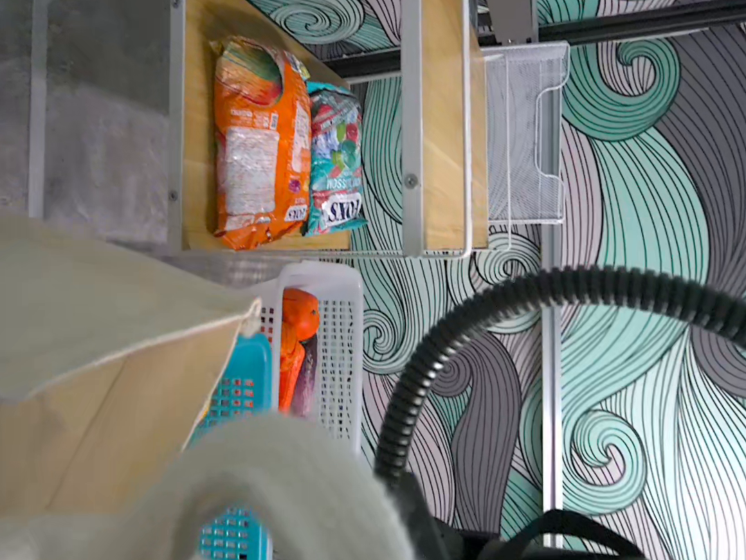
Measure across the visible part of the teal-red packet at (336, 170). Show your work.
True size ≈ 14.6 cm
Opposite edges: (334, 231), (339, 87)
Apparent size = √((339 - 334)² + (231 - 87)²) = 144 px
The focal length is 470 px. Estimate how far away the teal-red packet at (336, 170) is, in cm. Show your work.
Distance from the camera = focal length · true size / apparent size = 470 · 14.6 / 144 = 47.7 cm
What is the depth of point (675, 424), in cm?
73.0
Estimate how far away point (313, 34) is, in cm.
83.2
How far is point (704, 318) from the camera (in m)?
0.100
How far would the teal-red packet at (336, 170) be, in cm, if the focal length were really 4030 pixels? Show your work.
Distance from the camera = focal length · true size / apparent size = 4030 · 14.6 / 144 = 408.6 cm
